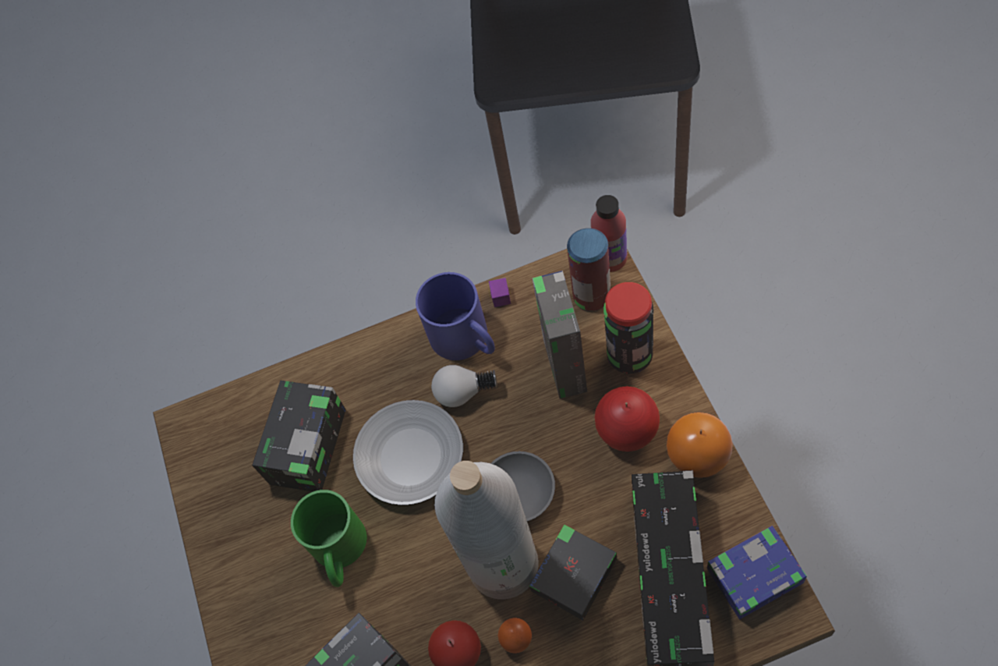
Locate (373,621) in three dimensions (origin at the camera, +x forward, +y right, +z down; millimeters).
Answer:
(1280, -153, 354)

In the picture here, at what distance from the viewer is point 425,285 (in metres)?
1.389

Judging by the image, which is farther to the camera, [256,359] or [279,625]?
[256,359]

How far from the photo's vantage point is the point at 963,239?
7.460ft

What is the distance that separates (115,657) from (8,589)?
0.294 m

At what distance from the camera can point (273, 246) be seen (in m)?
2.495

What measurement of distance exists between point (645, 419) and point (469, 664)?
0.359 metres

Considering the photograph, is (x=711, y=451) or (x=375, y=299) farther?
(x=375, y=299)

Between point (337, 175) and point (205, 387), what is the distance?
618mm

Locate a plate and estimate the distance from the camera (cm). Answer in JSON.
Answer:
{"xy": [407, 451], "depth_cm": 137.8}

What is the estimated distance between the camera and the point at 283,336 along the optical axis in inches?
93.36

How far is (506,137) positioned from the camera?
8.410 feet

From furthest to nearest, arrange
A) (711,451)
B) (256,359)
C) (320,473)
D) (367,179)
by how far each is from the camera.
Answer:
1. (367,179)
2. (256,359)
3. (320,473)
4. (711,451)

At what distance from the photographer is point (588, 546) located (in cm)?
126.4

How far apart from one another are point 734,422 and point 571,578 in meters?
0.982

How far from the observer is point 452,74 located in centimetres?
268.3

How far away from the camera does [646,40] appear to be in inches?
80.65

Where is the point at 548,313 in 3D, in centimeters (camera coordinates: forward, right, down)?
(125.8, 6.0, -2.3)
